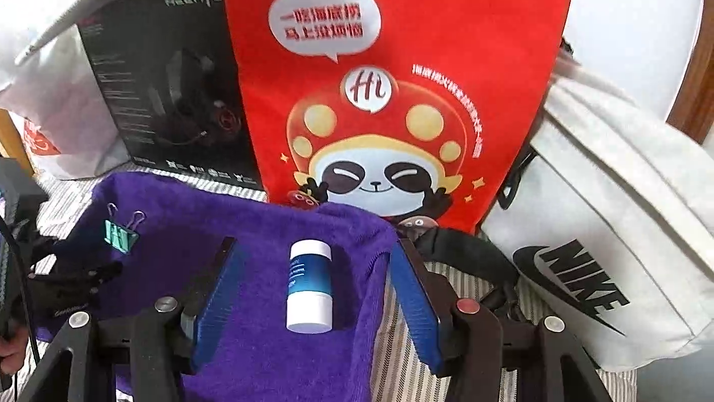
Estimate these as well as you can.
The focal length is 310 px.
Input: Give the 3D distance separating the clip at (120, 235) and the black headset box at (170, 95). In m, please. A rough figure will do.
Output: 0.16
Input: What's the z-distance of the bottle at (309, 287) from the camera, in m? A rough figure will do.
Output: 0.23
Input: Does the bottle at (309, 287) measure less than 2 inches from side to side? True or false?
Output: true
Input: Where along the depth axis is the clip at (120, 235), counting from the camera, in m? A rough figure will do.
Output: 0.28
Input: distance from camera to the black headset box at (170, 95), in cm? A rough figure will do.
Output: 28
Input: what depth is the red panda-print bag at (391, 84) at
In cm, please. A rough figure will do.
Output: 20
